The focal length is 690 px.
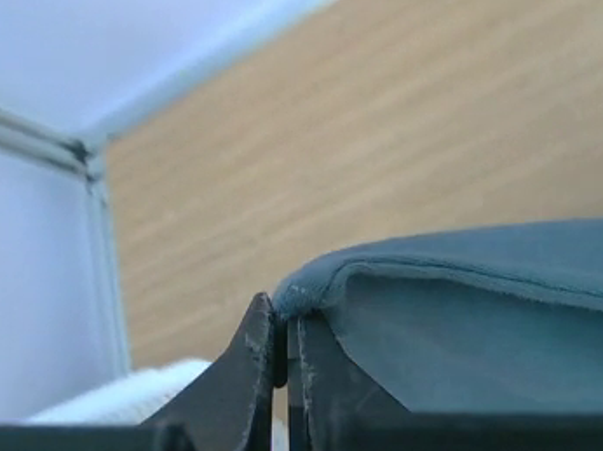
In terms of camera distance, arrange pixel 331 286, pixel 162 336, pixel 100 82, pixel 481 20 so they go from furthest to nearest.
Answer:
pixel 100 82 → pixel 162 336 → pixel 481 20 → pixel 331 286

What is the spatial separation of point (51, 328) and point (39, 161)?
17.4 centimetres

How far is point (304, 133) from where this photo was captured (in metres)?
0.54

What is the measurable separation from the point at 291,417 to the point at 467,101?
1.355 feet

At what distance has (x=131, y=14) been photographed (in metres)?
0.57

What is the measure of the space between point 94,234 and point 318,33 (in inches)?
11.62

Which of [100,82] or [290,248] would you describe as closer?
[290,248]

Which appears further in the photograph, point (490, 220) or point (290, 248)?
point (290, 248)

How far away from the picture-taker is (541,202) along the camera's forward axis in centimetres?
42.3

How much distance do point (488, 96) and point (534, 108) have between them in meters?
0.03

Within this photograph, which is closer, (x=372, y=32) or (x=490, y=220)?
(x=490, y=220)

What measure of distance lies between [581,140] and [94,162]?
46.6 cm

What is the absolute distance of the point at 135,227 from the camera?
2.031 ft

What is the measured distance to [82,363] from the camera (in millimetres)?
638

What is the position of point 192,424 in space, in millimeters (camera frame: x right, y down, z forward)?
(-13, 23, 81)

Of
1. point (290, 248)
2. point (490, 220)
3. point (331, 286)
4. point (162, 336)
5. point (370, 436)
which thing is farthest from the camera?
point (162, 336)

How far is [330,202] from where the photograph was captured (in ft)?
1.67

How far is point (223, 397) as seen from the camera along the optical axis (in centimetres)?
9.0

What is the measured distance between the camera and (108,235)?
25.29 inches

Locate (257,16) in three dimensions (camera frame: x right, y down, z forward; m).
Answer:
(-0.038, -0.181, 0.594)

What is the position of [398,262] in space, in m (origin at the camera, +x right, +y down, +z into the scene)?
(0.020, 0.008, 0.143)

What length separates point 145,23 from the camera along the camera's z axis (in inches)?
22.92

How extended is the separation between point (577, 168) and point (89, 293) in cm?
46.6
